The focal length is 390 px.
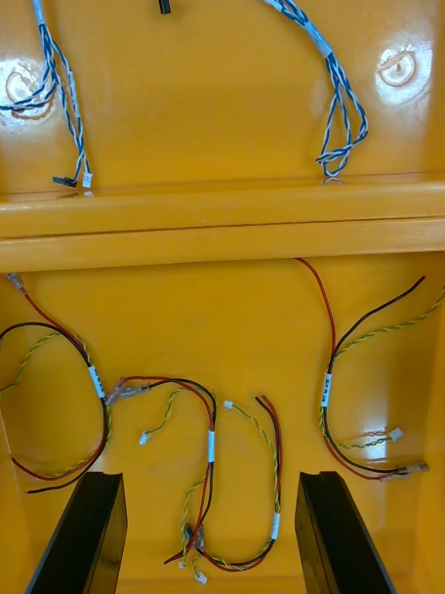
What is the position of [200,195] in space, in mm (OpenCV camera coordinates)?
(-10, -44, 167)

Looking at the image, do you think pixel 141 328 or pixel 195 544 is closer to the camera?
pixel 141 328

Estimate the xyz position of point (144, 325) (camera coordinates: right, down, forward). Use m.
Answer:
(-0.050, 0.019, 0.249)

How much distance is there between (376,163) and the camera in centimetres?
22.6

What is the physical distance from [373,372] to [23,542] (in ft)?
0.956

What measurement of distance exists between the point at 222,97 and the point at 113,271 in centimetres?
12.0

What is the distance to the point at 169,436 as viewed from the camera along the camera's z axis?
0.892 feet

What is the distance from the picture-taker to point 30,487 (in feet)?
0.922

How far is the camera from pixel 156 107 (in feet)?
0.701

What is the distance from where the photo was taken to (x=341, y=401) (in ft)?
0.876

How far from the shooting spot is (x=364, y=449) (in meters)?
0.278

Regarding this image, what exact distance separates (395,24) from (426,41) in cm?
1.9

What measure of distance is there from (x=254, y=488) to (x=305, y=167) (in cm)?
22.7

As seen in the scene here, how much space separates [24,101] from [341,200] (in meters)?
0.181

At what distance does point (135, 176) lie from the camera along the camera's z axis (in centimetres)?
22.4

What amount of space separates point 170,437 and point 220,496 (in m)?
0.063

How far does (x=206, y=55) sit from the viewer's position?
20.7cm

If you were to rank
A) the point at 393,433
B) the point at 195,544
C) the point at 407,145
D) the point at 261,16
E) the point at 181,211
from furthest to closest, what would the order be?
the point at 195,544
the point at 393,433
the point at 407,145
the point at 261,16
the point at 181,211

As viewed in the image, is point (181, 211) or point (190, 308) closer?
point (181, 211)

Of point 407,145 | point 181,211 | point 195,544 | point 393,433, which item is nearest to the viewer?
point 181,211

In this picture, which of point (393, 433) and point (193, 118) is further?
point (393, 433)

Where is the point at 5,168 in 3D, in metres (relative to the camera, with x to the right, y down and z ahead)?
(-0.127, -0.075, 0.221)

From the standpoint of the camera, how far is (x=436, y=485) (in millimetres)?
274
